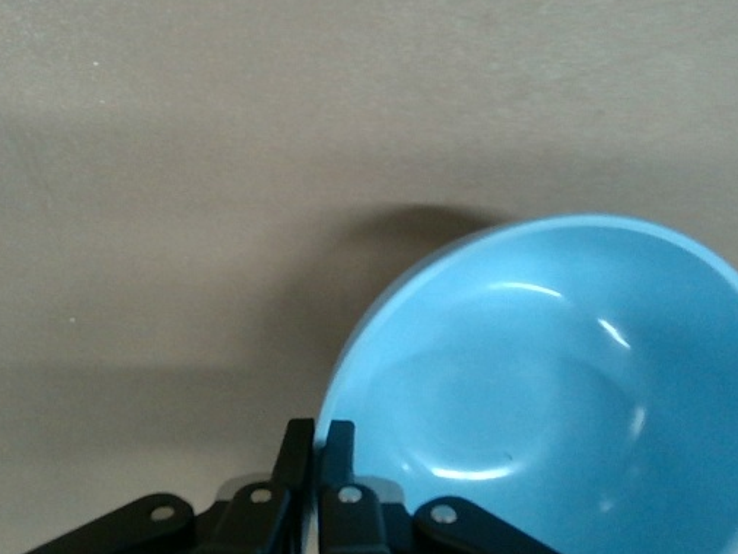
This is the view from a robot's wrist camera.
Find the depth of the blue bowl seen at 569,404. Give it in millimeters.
183 millimeters
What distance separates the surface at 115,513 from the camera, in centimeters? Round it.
11 centimeters
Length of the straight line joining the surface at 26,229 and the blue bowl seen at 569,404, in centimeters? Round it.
17 centimeters
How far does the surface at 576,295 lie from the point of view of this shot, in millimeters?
173 millimeters
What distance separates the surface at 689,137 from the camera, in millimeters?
189 millimeters
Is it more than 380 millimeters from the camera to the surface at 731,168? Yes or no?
no
